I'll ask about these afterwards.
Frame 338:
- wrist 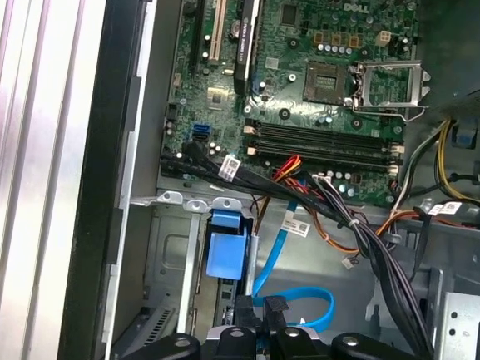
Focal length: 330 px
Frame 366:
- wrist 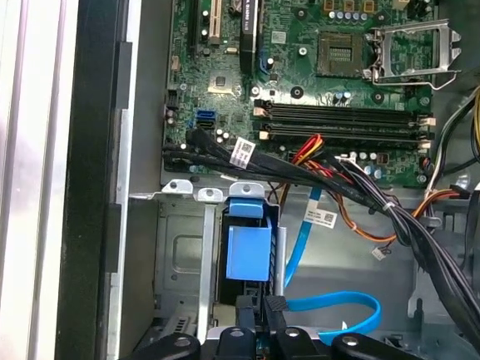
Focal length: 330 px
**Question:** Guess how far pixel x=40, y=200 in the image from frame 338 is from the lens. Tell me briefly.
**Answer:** Roughly 359 millimeters from the viewpoint.

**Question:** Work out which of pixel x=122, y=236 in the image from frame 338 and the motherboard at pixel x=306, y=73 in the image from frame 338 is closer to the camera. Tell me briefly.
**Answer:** Going with pixel x=122, y=236 in the image from frame 338.

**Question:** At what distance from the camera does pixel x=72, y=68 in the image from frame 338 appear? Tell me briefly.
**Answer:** 363 millimeters or so.

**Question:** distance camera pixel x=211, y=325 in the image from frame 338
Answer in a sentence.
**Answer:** I'd say 200 millimeters.

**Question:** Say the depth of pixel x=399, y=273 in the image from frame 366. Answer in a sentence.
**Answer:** It's roughly 316 millimeters from the lens.

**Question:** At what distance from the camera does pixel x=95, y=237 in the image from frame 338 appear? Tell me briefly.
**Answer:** 181 millimeters.

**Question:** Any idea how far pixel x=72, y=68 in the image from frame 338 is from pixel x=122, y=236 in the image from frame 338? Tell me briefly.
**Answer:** 262 millimeters or so.

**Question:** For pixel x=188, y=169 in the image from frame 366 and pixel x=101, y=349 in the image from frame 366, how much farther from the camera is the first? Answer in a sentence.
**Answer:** Pixel x=188, y=169 in the image from frame 366 sits 156 millimeters further back.

